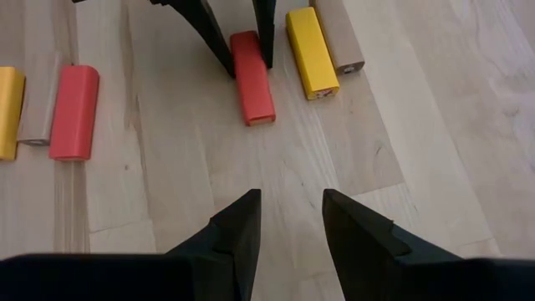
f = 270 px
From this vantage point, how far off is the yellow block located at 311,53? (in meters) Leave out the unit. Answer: 0.211
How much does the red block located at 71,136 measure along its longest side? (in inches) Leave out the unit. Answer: 2.9
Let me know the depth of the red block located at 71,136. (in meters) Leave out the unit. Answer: 0.200
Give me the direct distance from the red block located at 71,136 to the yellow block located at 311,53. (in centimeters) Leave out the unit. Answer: 19.2
